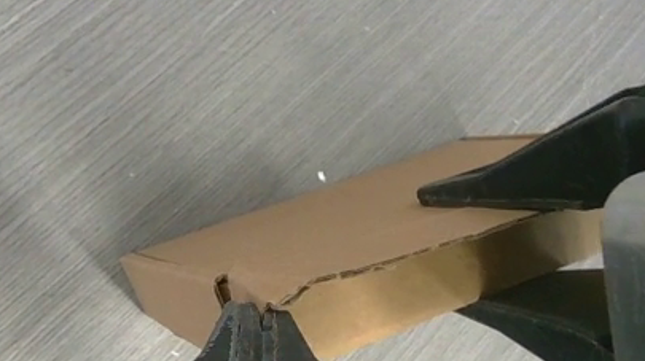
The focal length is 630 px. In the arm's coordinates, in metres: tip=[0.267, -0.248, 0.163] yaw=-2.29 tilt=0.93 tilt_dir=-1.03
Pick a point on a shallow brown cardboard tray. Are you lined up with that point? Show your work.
Shallow brown cardboard tray: pixel (362, 263)
Going straight down, the gripper lands at: (189, 298)
Error right in the image ≈ 0.035 m
Error up in the image ≈ 0.012 m
Image right, in the arm's axes = (cos(yaw), sin(yaw)) = (cos(-2.29), sin(-2.29)) = (-0.659, -0.752)
Image up, in the arm's axes = (-sin(yaw), cos(yaw)) = (0.752, -0.659)
Move = error right * image right + error up * image up = 0.035 * (-0.659, -0.752) + 0.012 * (0.752, -0.659) = (-0.014, -0.034) m
New position = tip + move = (0.267, -0.248) + (-0.014, -0.034) = (0.253, -0.282) m
Distance to move = sqrt((-0.014)^2 + (-0.034)^2) = 0.037 m
Lined up (within 0.02 m)? 0.037 >= 0.02, so no
